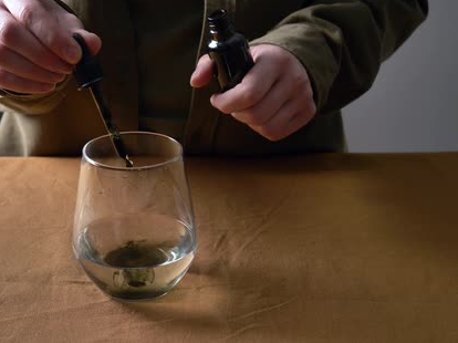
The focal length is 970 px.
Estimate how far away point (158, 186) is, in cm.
64.9
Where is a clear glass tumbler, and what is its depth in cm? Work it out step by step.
Position in the image: (133, 216)
Endpoints: (133, 132), (135, 298)
Span in the image = √((135 − 133)² + (298 − 132)²) = 166 px
Physical span ≈ 11.4 cm
Distance = focal length × physical span / span in the image = 970 × 11.4 / 166 = 66.6 cm
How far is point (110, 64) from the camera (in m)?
0.915
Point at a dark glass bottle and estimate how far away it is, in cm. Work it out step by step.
Position in the image: (228, 51)
Endpoints: (218, 10), (236, 84)
Span in the image = √((236 − 218)² + (84 − 10)²) = 76 px
Physical span ≈ 5.7 cm
Distance = focal length × physical span / span in the image = 970 × 5.7 / 76 = 72.8 cm
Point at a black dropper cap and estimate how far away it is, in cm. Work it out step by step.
Position in the image: (86, 66)
Endpoints: (79, 34), (90, 85)
Span in the image = √((90 − 79)² + (85 − 34)²) = 52 px
Physical span ≈ 3.9 cm
Distance = focal length × physical span / span in the image = 970 × 3.9 / 52 = 72.8 cm
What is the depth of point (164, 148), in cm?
69.1
